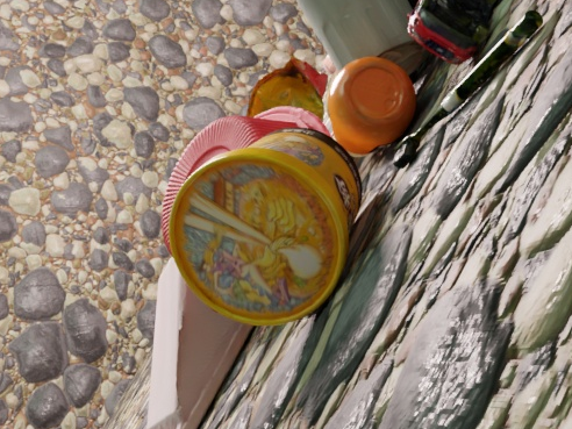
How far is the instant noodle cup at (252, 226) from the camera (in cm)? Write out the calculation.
Endpoints: (272, 132), (270, 325)
Real size ≈ 13.3 cm
Size in pixels = √((272 − 270)² + (325 − 132)²) = 193 px
Focal length ≈ 1070 px
Depth = focal length × real size ÷ size in pixels = 1070 × 13.3 ÷ 193 = 73.7 cm
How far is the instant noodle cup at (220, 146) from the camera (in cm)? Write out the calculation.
Endpoints: (160, 232), (316, 116)
Real size ≈ 16.7 cm
Size in pixels = √((316 − 160)² + (232 − 116)²) = 194 px
Depth = focal length × real size ÷ size in pixels = 1070 × 16.7 ÷ 194 = 92.1 cm
